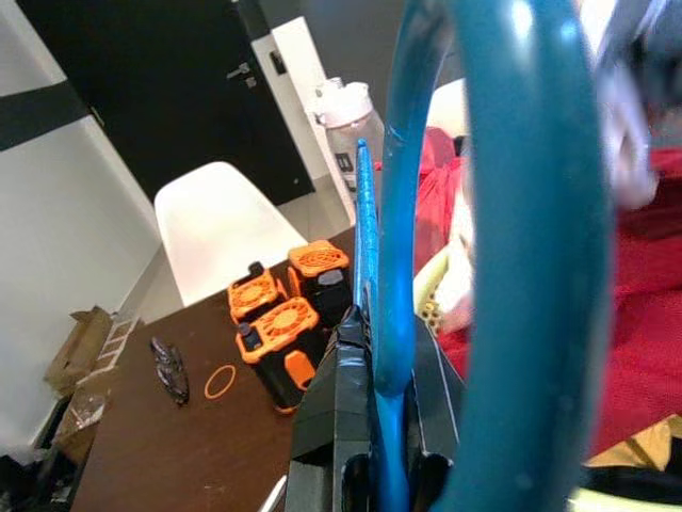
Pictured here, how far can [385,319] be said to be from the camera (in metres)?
0.07

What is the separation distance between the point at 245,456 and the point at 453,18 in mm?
437

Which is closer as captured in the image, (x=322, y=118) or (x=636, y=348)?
(x=636, y=348)

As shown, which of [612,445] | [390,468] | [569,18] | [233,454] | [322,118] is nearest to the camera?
[569,18]

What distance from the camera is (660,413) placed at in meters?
0.19

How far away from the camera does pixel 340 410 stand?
0.220ft

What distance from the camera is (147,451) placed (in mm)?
465

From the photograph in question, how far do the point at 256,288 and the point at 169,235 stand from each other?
734mm

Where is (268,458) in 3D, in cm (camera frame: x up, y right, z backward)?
(-19.0, -7.1, -39.6)

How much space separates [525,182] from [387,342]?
0.04 m

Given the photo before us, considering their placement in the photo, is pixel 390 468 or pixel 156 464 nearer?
pixel 390 468

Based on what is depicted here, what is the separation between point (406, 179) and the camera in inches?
2.70

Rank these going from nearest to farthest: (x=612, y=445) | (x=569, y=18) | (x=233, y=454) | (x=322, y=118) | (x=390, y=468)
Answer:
(x=569, y=18), (x=390, y=468), (x=612, y=445), (x=233, y=454), (x=322, y=118)

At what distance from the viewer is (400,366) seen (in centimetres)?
6.7

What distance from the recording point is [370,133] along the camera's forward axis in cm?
51.9

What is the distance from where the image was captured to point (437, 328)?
0.33 m

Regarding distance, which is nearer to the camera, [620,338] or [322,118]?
[620,338]

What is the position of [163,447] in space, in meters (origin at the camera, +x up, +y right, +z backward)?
(-0.211, -0.195, -0.462)

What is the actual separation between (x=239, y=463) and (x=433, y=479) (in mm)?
397

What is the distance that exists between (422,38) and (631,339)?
22.2 cm

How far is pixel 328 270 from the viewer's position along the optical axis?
480mm

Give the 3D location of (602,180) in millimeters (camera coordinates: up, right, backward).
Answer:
(6, 22, -37)
